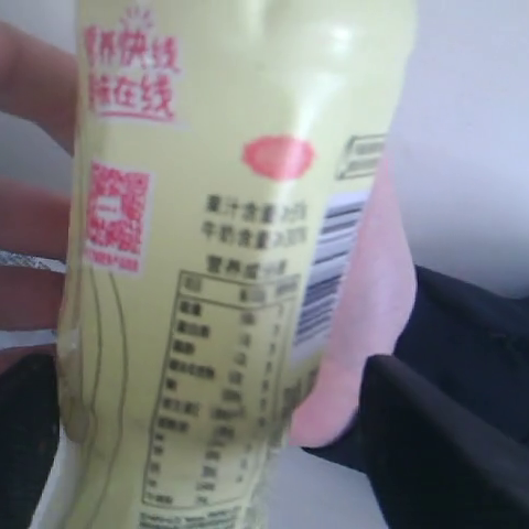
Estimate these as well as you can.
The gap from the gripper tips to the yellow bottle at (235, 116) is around 67 millimetres.
